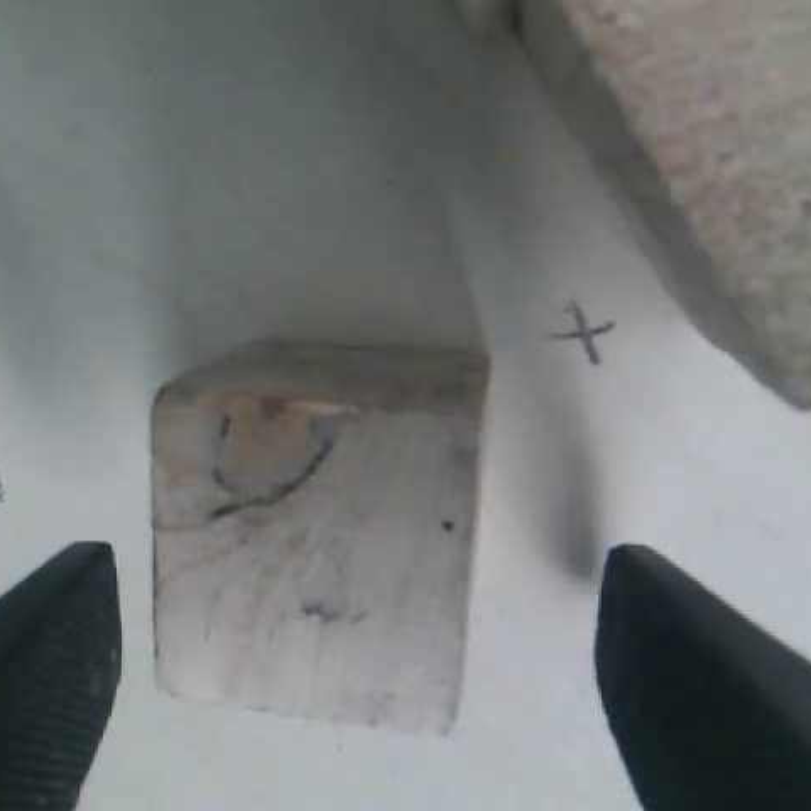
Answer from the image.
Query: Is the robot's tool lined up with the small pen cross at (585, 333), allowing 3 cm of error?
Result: No
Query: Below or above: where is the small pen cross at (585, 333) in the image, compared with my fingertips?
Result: Above
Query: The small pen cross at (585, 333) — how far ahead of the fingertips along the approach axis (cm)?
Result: 1.7 cm
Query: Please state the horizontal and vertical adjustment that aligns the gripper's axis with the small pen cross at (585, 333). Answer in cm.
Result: Right by 3.5 cm / up by 3.4 cm
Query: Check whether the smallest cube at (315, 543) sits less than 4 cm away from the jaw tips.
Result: Yes
